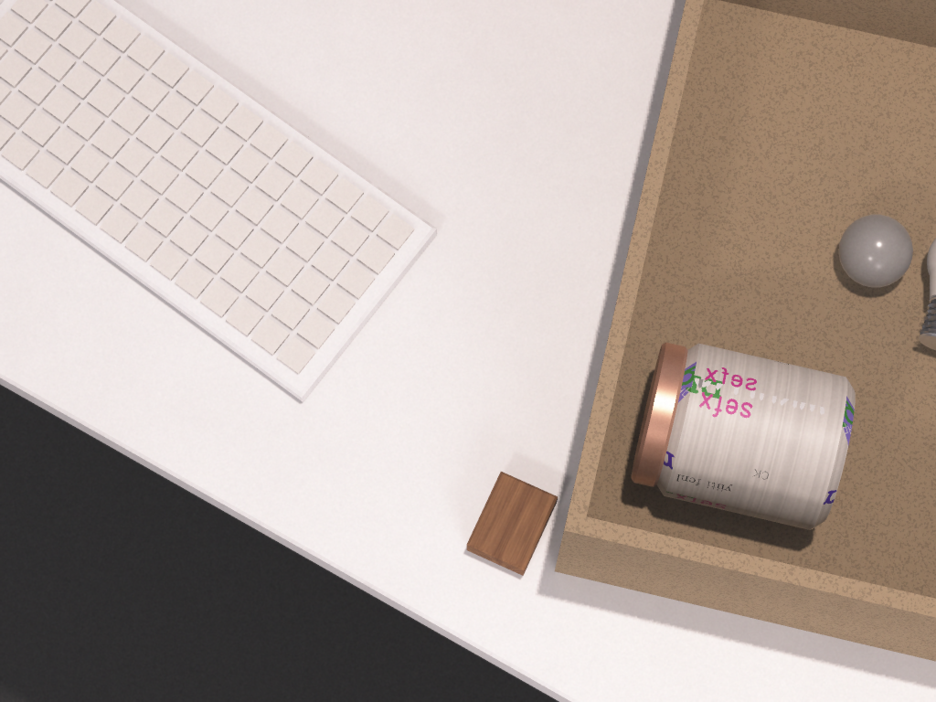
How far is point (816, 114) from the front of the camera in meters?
1.339

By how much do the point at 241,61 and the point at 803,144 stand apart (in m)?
0.346

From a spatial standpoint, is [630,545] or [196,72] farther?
[196,72]

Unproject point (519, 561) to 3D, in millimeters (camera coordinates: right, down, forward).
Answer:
(29, 119, 1245)

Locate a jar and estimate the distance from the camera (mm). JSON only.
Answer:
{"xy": [745, 434], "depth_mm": 1194}

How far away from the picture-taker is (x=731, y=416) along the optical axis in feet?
3.923

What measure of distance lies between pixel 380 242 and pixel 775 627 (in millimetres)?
320

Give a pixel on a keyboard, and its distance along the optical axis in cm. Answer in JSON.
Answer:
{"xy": [196, 186], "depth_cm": 131.2}

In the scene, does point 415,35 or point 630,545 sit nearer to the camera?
point 630,545

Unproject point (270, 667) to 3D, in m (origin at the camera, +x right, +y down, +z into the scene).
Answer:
(-0.195, 0.312, 2.175)

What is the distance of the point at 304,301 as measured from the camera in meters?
1.293

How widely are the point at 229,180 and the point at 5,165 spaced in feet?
0.441

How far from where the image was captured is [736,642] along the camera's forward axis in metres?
1.253

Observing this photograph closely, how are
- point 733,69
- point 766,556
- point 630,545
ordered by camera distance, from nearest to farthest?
point 630,545, point 766,556, point 733,69

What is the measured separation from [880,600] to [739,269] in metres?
0.253

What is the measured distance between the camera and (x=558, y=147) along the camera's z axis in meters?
1.335

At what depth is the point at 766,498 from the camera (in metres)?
1.206

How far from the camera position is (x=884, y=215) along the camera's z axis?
1.321 meters

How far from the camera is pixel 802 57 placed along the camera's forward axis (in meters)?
1.349
